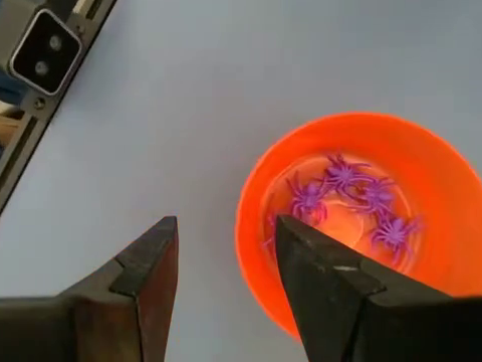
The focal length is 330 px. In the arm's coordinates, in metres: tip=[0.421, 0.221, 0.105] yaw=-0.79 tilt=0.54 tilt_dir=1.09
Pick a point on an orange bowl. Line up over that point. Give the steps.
Orange bowl: at (451, 262)
Where the gripper would land: (234, 235)
Error right in the picture ≈ 0.108 m
Error up in the picture ≈ -0.014 m
Picture right, in the arm's axes = (cos(yaw), sin(yaw)) = (cos(-0.79), sin(-0.79)) = (0.704, -0.710)
Picture up, in the arm's axes = (-sin(yaw), cos(yaw)) = (0.710, 0.704)
Move = error right · picture right + error up · picture up = 0.108 · (0.704, -0.710) + (-0.014) · (0.710, 0.704) = (0.066, -0.087) m
Target = tip + move = (0.421, 0.221) + (0.066, -0.087) = (0.487, 0.134) m
Length of the move = √(0.066² + (-0.087)²) = 0.109 m
Lined up before the move (within 0.02 m)? 0.109 ≥ 0.02, so no
